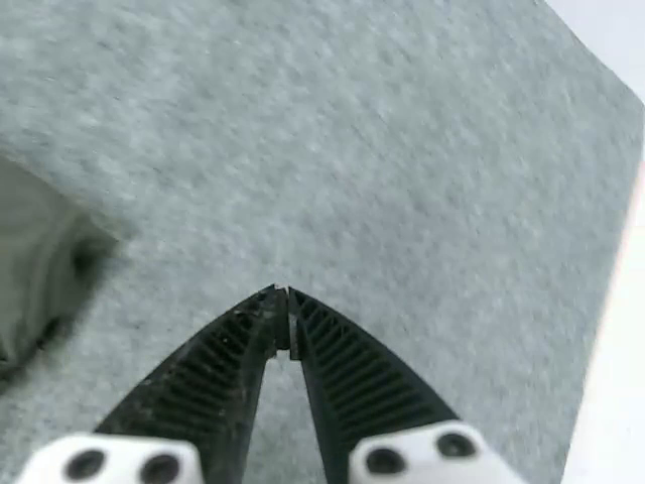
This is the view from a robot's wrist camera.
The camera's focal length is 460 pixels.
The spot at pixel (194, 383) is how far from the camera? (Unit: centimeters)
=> 9 centimeters from the camera.
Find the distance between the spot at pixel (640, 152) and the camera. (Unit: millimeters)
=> Estimated at 410 millimeters.
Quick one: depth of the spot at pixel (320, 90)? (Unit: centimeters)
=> 28 centimeters or so.
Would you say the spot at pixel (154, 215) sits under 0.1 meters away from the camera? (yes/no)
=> No
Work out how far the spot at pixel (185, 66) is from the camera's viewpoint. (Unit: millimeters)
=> The spot at pixel (185, 66) sits about 245 millimeters away.
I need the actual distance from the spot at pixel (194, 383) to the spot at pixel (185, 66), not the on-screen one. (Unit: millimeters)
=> Somewhere around 198 millimeters.
